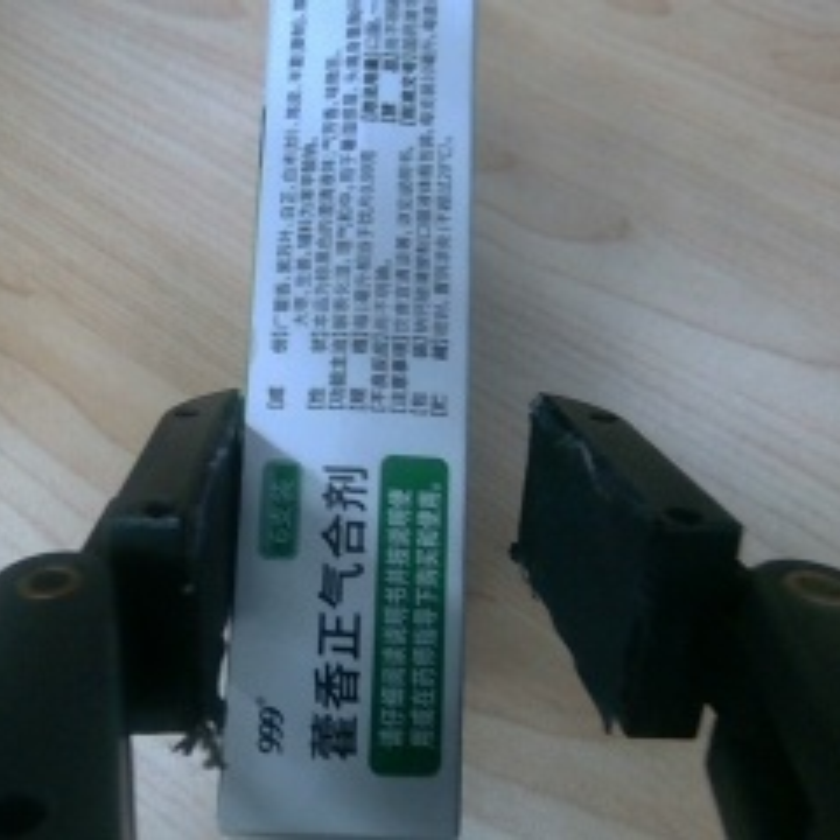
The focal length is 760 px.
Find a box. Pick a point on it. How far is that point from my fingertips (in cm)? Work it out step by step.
Where the fingertips would meet: pixel (370, 463), depth ≈ 11.2 cm
Box: pixel (344, 638), depth ≈ 7.9 cm
Forward = object depth - fingertip depth = 7.9 - 11.2 = -3.3 cm
Right of the fingertips ≈ -0.5 cm
Down from the fingertips ≈ 1.6 cm
Distance = √(forward² + right² + down²) = √((-3.3)² + (-0.5)² + 1.6²) = 3.7 cm
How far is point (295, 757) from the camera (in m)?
0.077
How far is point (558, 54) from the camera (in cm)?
19.5
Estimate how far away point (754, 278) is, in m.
0.185
